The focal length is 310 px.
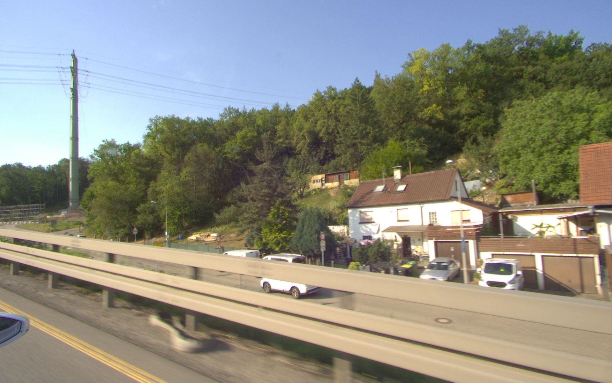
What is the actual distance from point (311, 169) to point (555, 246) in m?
52.5

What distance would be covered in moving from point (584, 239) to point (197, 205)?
54.3 meters

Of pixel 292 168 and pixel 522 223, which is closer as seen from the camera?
pixel 522 223

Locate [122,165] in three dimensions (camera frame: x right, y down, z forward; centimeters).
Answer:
(-4524, -765, 7708)

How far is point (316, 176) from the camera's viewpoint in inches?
2410

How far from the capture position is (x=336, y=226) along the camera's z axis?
39730mm

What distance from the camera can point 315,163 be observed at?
73.3 m

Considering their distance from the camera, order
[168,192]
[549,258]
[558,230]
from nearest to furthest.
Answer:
[549,258], [558,230], [168,192]

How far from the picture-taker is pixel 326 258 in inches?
1161

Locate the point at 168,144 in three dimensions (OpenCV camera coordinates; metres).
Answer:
(-30.18, -11.06, 68.70)

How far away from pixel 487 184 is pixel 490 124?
20.5 m

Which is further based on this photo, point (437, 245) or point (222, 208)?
point (222, 208)

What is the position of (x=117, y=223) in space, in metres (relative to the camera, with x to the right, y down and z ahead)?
(-36.07, 4.86, 59.74)

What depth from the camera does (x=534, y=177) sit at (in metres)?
31.1

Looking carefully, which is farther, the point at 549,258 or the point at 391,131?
the point at 391,131

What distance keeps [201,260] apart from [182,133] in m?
44.8

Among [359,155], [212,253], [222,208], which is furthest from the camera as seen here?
[222,208]

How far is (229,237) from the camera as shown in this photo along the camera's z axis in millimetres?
51168

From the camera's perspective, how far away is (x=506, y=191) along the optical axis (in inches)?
1254

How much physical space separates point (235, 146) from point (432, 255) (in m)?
55.2

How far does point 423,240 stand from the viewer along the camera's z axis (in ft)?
93.5

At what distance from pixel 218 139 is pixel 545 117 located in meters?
63.6

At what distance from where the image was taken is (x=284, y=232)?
28.9m
